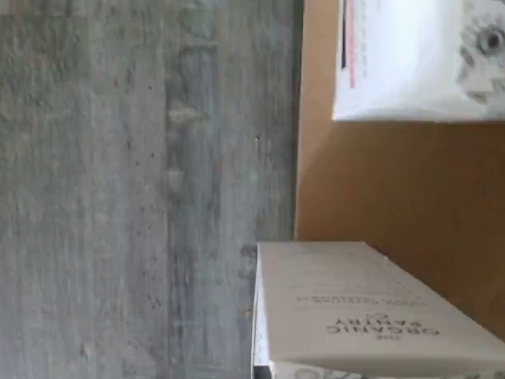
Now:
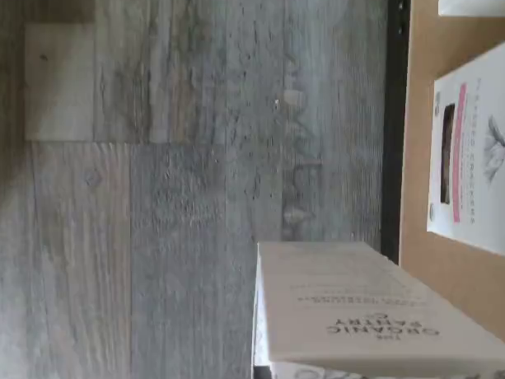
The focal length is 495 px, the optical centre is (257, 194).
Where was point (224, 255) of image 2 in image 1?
[91, 165]
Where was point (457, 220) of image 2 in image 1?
[354, 89]
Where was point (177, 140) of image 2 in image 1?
[22, 11]
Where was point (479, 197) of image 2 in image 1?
[372, 38]
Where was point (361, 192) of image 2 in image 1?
[267, 85]
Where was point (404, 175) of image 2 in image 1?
[306, 47]
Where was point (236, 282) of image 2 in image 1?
[109, 199]
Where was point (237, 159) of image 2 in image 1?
[104, 37]
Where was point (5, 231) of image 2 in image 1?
out of view
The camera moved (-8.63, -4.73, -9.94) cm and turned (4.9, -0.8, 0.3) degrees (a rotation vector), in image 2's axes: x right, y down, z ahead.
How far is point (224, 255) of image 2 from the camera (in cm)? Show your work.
Match in image 1: (91, 165)
Lens distortion: small
With the camera's turn undone = (91, 165) rotated by (-4.9, 0.8, -0.3) degrees = (99, 208)
Disparity in x = 99 − 224 = -125 px
Pixels from centre = 99 − 257 = -158 px
Depth = (focal length × move right − pixels from centre × move ahead) ÷ disparity = (495 × (-8.63) − (-158) × (-9.94)) ÷ (-125) = (-4271.85 − 1570.52) ÷ (-125) = -5842.37 ÷ (-125) = 46.7 cm
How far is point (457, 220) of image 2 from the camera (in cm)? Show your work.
Match in image 1: (354, 89)
Lens distortion: small
With the camera's turn undone = (354, 89) rotated by (-4.9, 0.8, -0.3) degrees = (359, 132)
Disparity in x = 359 − 457 = -98 px
Pixels from centre = 359 − 257 = 102 px
Depth = (focal length × move right − pixels from centre × move ahead) ÷ disparity = (495 × (-8.63) − 102 × (-9.94)) ÷ (-98) = (-4271.85 − (-1013.88)) ÷ (-98) = -3257.97 ÷ (-98) = 33.2 cm
